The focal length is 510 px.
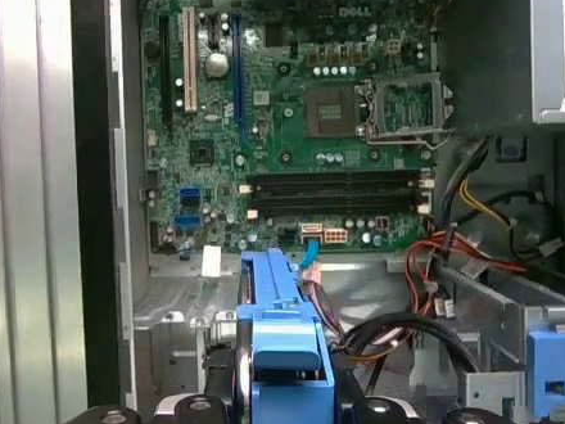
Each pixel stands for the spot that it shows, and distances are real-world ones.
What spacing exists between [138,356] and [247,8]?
29.7 centimetres

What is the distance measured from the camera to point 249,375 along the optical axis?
0.138 meters

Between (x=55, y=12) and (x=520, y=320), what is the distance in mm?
431

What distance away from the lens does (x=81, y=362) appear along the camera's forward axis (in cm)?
45.5

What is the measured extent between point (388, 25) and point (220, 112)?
0.158 meters

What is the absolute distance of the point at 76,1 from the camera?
263 millimetres

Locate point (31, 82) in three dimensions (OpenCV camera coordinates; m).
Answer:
(-0.224, -0.115, 0.430)

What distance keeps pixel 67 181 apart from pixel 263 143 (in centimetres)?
18.0

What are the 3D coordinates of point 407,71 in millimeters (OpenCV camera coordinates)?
(104, -118, 427)

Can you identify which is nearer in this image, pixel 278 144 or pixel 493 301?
pixel 493 301

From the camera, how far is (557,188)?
445mm

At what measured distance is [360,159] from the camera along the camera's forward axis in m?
0.433

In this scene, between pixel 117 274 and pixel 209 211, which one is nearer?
pixel 117 274

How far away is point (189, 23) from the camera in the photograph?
1.330ft

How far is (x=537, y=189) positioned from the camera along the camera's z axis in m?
0.452

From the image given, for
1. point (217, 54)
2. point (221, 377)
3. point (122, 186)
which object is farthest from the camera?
point (217, 54)

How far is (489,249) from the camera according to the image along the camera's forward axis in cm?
45.3

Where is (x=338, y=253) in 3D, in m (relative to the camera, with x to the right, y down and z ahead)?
(0.047, 0.036, 0.447)

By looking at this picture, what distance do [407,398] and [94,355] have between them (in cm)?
29.8

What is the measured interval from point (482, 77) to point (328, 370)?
0.933 ft

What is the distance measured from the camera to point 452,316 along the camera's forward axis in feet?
1.324

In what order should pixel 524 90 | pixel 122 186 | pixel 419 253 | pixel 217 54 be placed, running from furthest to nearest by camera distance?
pixel 419 253, pixel 217 54, pixel 524 90, pixel 122 186

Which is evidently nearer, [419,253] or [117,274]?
[117,274]
